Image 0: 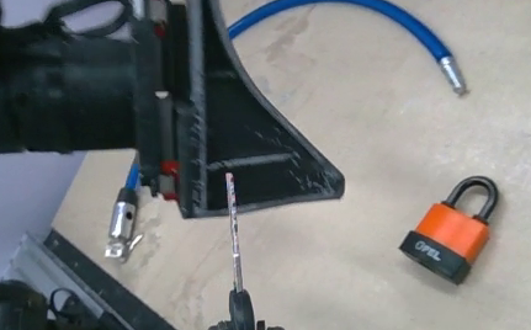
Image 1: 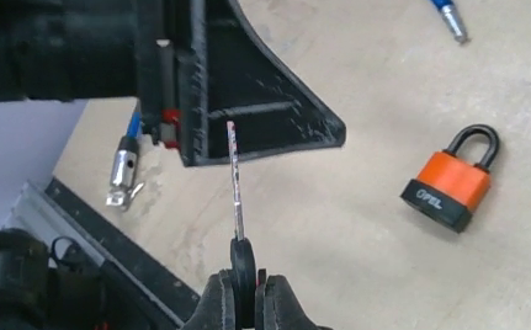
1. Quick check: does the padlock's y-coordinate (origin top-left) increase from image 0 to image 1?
No
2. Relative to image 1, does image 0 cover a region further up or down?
Up
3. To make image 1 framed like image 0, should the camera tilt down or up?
Up
